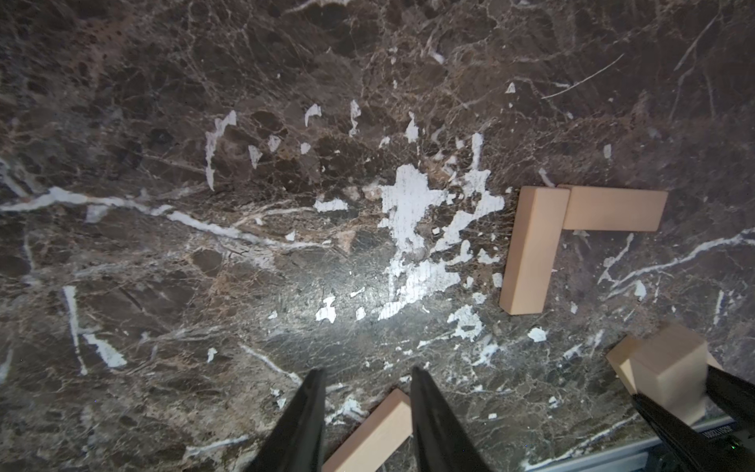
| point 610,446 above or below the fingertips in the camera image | below |
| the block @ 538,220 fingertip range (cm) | 15.9 |
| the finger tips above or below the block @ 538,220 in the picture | below |
